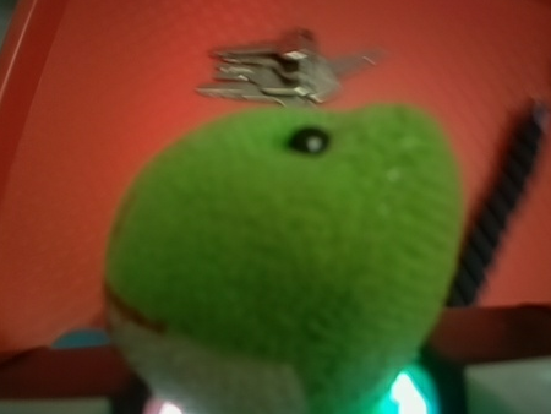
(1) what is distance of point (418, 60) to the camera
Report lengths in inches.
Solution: Point (418, 60) sits about 8.1 in away.
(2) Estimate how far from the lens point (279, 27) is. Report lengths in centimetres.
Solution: Close to 20.9 cm.
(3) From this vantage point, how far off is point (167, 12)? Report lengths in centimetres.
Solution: 21.0 cm or so.
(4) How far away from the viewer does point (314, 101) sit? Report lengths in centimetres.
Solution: That's 20.1 cm.
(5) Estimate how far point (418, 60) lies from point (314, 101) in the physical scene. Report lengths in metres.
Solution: It comes to 0.060 m.
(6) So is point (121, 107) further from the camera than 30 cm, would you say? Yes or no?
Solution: no
